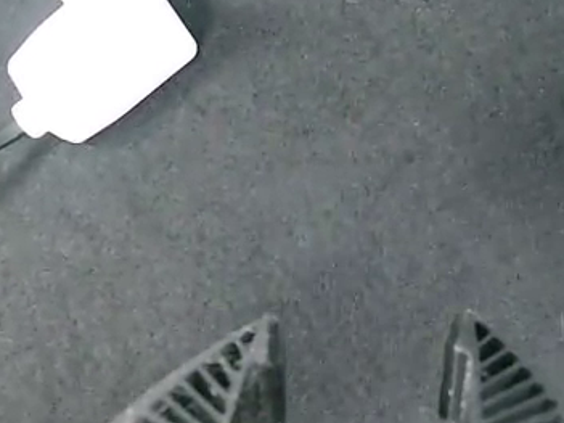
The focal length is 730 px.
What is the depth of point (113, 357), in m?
0.21
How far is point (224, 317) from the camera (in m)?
0.20
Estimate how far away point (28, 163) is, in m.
0.23
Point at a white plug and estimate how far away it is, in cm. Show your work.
Location: (114, 41)
Edges: (33, 34), (187, 30)
Apparent size = √((187 − 33)² + (34 − 30)²) = 154 px
Physical size ≈ 4.5 cm
Distance = focal length × physical size / apparent size = 730 × 4.5 / 154 = 21.3 cm
